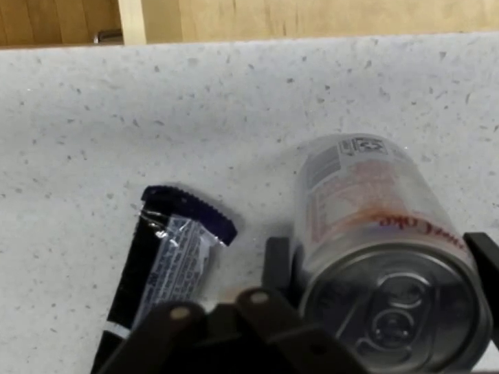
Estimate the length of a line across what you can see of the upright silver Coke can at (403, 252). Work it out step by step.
Physical span ≈ 5.0 cm
Edge pixels: (294, 254), (470, 251)
Span in the image = √((470 - 294)² + (254 - 251)²) = 176 px
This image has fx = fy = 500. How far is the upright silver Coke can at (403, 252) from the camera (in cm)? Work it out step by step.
Depth = focal length · physical span / span in the image = 500 · 5.0 / 176 = 14.2 cm
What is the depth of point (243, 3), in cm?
35.2
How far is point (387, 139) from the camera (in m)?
0.231
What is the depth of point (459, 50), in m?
0.216
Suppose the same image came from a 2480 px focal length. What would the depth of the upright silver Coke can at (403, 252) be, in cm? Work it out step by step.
Depth = focal length · physical span / span in the image = 2480 · 5.0 / 176 = 70.5 cm
